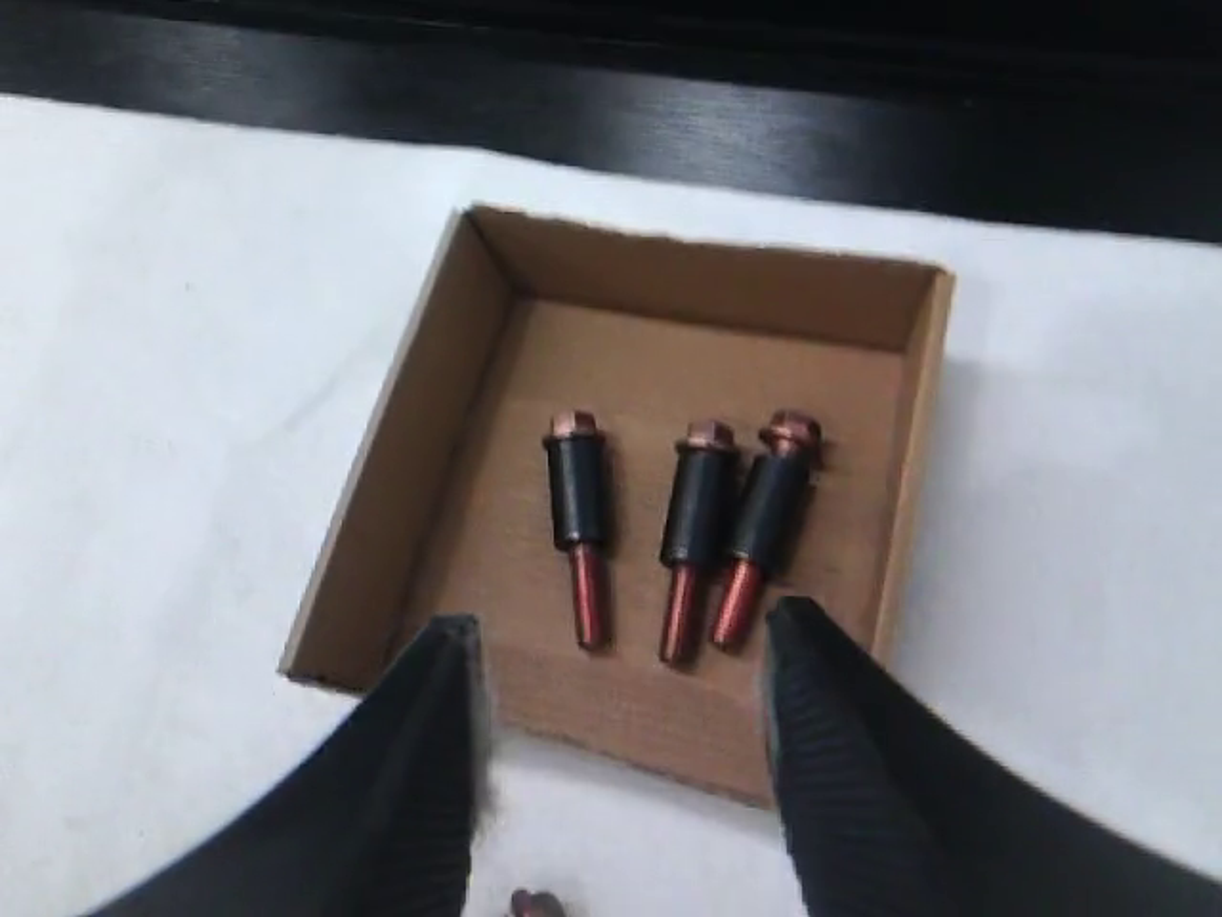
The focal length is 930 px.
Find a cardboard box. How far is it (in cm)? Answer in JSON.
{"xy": [545, 316], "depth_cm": 33.3}
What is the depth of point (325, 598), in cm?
25.5
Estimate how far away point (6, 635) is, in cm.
31.6
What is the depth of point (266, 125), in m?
0.391
